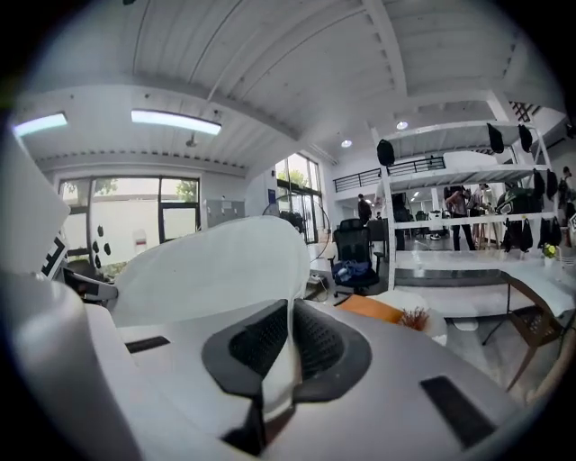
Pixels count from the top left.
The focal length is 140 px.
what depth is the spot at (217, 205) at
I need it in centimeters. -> 291.4 cm.
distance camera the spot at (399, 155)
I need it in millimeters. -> 1390 mm.
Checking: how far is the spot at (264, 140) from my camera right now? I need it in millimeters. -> 2656 mm.
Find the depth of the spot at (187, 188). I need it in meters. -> 3.040 m.
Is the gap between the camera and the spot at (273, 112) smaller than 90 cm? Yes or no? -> No.
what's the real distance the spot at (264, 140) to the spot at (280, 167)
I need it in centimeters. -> 286.0 cm.
